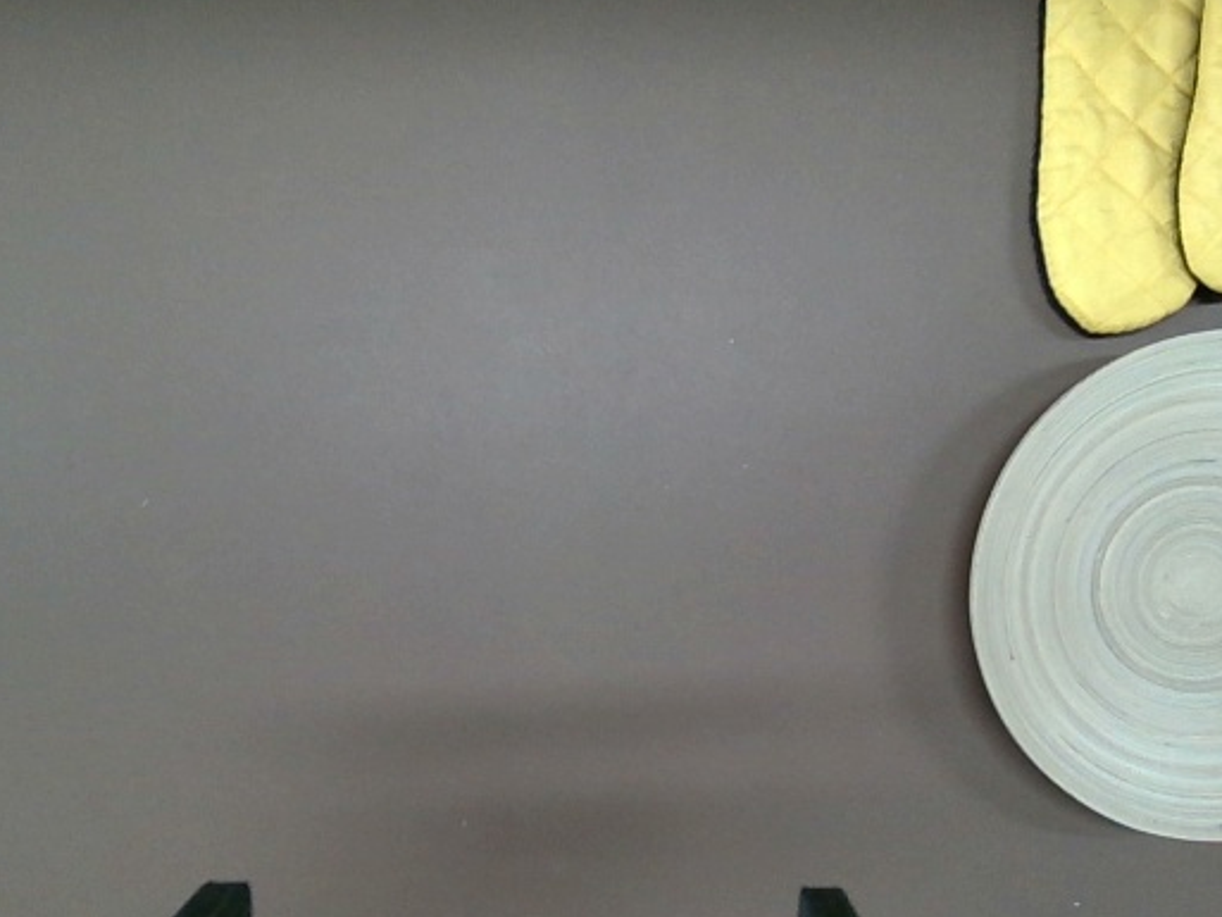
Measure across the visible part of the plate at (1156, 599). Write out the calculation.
Actual size ≈ 28.5 cm
Opposite edges: (1156, 346), (1156, 832)
Apparent size = 832 - 346 = 486 px
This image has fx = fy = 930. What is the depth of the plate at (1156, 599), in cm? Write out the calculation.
Depth = focal length · actual size / apparent size = 930 · 28.5 / 486 = 54.5 cm
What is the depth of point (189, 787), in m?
0.58
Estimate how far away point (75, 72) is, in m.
0.55
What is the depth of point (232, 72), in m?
0.55
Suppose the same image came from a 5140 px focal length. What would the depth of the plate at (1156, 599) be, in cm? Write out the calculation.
Depth = focal length · actual size / apparent size = 5140 · 28.5 / 486 = 301.4 cm
